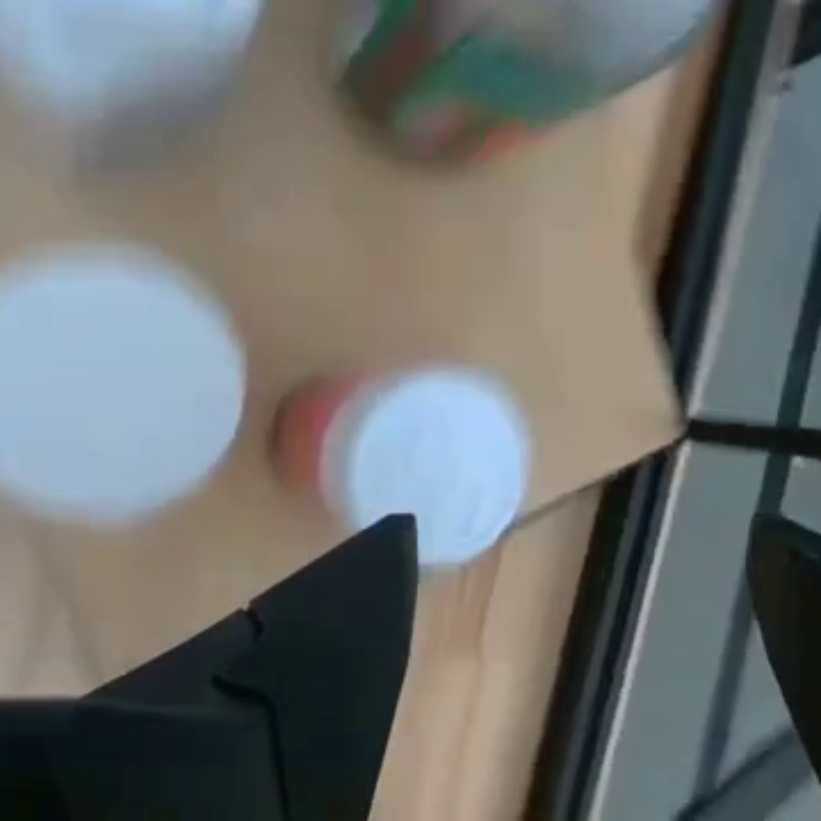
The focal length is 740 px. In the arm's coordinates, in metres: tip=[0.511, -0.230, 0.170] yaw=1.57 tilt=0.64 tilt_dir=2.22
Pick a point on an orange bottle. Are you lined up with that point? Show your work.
Orange bottle: at (407, 457)
Spot straight below the gripper: (453, 508)
Error right in the image: about -0.010 m
Error up in the image: about 0.011 m
Image right, in the arm's axes = (cos(yaw), sin(yaw)) = (cos(1.57), sin(1.57)) = (0.001, 1.000)
Image up, in the arm's axes = (-sin(yaw), cos(yaw)) = (-1.000, 0.001)
Move = error right * image right + error up * image up = -0.010 * (0.001, 1.000) + 0.011 * (-1.000, 0.001) = (-0.011, -0.010) m
Goal = tip + move = (0.511, -0.230) + (-0.011, -0.010) = (0.500, -0.240) m
Distance to move = sqrt((-0.011)^2 + (-0.010)^2) = 0.015 m
Lined up (within 0.02 m)? 0.015 < 0.02, so yes
